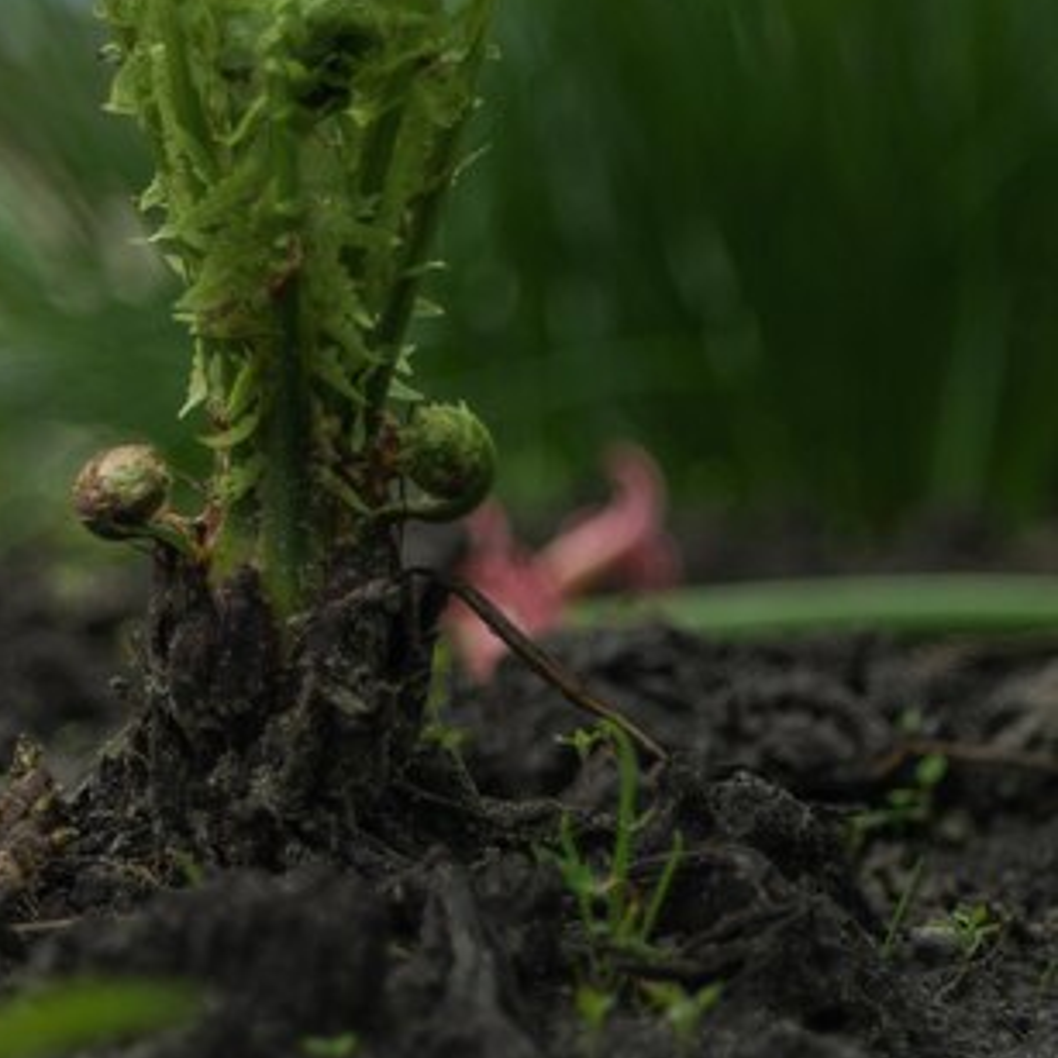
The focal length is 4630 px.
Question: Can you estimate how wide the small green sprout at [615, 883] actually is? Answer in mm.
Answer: About 14 millimeters.

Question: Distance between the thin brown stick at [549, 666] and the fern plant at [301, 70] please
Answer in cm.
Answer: About 9.7 centimeters.

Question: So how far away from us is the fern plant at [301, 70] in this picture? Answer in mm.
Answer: About 589 millimeters.

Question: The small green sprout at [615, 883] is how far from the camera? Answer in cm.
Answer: About 59.3 centimeters.

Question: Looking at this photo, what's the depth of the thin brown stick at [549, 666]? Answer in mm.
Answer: About 635 millimeters.

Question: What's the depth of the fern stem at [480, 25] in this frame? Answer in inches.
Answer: About 24.1 inches.

